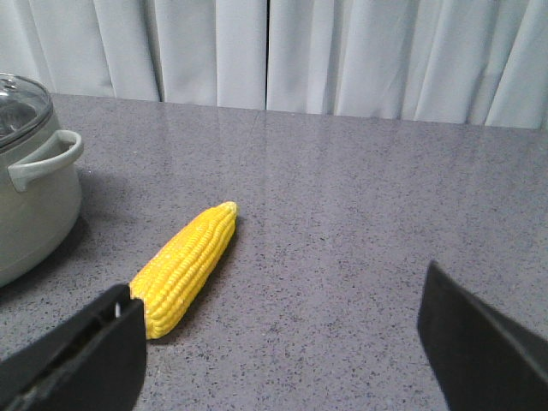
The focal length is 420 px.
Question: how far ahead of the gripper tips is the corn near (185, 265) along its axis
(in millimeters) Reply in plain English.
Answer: The remaining forward travel before the fingers are even with the corn near (185, 265) is 222 mm.

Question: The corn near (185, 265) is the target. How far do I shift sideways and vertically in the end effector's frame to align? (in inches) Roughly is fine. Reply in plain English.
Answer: To center the corn near (185, 265) on the tool axis, the gripper moves 3 in to the left and 4 in down.

